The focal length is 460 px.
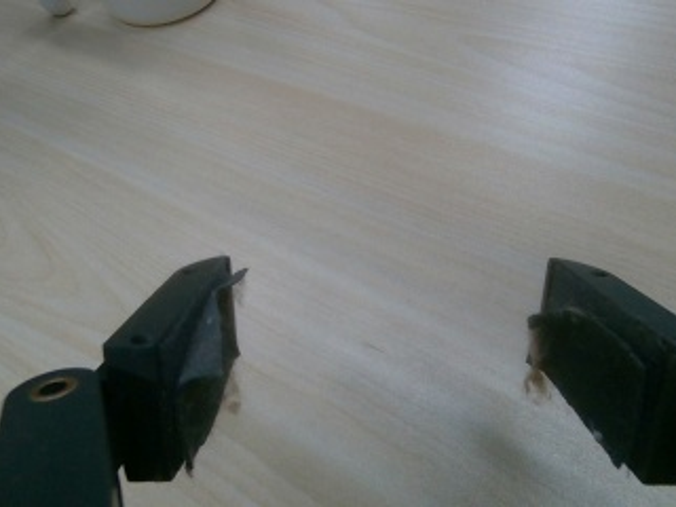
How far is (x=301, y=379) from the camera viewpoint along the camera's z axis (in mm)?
136

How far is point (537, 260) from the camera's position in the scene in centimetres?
14.8

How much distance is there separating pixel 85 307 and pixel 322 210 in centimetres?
8.9

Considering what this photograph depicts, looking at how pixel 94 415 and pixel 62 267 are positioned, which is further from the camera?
pixel 62 267

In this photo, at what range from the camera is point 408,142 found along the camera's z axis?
184 mm

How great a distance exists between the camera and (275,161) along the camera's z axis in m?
0.19

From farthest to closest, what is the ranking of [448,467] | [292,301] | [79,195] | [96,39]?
[96,39]
[79,195]
[292,301]
[448,467]

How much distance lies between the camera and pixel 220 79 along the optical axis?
0.22m

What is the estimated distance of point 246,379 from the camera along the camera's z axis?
0.14 meters

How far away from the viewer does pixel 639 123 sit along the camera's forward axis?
175 millimetres

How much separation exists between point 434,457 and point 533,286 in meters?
0.06

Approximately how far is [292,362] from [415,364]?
37 mm

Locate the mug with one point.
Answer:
(151, 9)

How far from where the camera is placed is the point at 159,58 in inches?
9.41

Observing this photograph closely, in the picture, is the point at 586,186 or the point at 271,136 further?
the point at 271,136

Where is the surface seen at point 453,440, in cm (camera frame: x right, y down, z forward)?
(3.1, 5.0, 12.2)

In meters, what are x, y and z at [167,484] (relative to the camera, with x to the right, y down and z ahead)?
(-0.046, 0.062, 0.124)

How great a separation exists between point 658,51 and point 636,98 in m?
0.03
